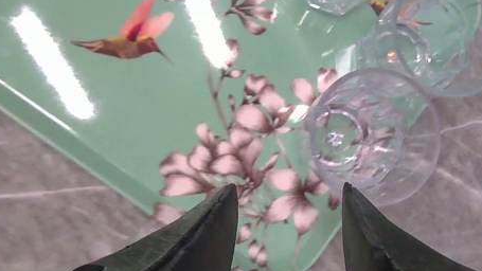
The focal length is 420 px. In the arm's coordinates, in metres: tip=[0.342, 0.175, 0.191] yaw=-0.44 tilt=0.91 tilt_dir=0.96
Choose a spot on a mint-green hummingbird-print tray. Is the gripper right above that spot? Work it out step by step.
Mint-green hummingbird-print tray: at (114, 110)
Spot straight below the gripper: (250, 172)
Error right in the picture ≈ -0.099 m
Error up in the picture ≈ 0.045 m
Picture right, in the arm's axes = (cos(yaw), sin(yaw)) = (cos(-0.44), sin(-0.44)) = (0.905, -0.426)
Picture up, in the arm's axes = (-sin(yaw), cos(yaw)) = (0.426, 0.905)
Move = error right · picture right + error up · picture up = -0.099 · (0.905, -0.426) + 0.045 · (0.426, 0.905) = (-0.070, 0.083) m
Goal = tip + move = (0.342, 0.175) + (-0.070, 0.083) = (0.272, 0.258) m
Length of the move = √((-0.070)² + 0.083²) = 0.109 m
Lined up (within 0.02 m)? 0.109 ≥ 0.02, so no
